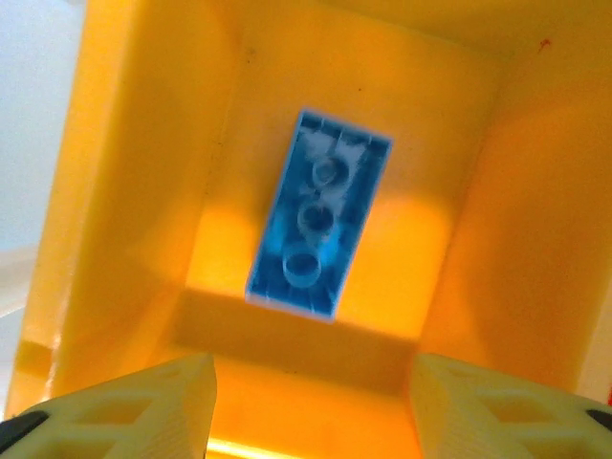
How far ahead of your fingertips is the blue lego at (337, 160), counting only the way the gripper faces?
5.2 cm
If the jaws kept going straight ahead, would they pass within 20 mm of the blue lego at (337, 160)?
nope
